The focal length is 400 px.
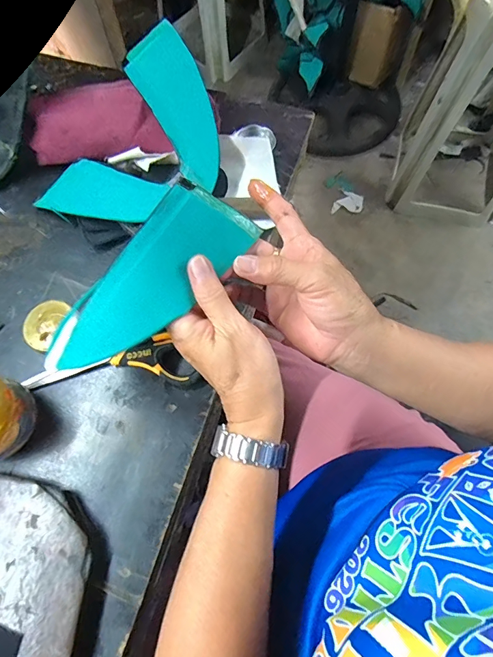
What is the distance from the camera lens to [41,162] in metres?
0.467

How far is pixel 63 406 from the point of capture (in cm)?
37.9

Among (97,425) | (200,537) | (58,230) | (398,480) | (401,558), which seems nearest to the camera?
(401,558)

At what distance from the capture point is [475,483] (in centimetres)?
21.9

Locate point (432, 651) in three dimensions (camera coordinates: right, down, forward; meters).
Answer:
(0.080, 0.138, 0.169)

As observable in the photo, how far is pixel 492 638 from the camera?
6.30 inches

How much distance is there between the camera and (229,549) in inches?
9.95

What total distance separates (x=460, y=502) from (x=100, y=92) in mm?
486

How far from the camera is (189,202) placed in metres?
0.289

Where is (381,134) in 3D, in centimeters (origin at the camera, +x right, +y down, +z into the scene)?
(48.0, -68.9, 141.0)

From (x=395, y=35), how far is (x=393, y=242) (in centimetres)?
70.2

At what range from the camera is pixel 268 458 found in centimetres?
27.2

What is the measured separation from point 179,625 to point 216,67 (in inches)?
69.84

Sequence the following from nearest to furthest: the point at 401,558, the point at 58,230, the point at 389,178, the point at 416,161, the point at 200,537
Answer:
1. the point at 401,558
2. the point at 200,537
3. the point at 58,230
4. the point at 416,161
5. the point at 389,178

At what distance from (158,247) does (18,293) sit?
0.784ft

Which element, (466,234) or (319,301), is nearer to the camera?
(319,301)

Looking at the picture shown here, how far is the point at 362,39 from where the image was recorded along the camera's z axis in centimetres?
131.8

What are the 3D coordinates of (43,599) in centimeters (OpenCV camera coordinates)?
(-15.7, 21.0, 30.7)

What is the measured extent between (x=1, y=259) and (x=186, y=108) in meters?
0.262

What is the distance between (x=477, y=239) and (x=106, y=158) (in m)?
1.173

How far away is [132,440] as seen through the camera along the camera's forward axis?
366mm

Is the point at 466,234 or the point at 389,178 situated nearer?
the point at 466,234

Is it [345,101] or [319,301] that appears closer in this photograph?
[319,301]
